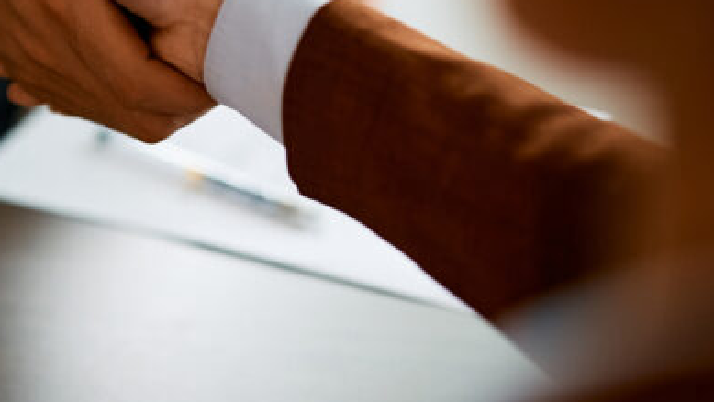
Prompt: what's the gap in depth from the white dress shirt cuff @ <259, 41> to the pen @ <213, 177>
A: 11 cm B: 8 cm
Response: A

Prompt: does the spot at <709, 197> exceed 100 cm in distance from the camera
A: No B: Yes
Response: A

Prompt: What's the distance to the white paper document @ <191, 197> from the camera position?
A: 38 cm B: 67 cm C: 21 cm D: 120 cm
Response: B

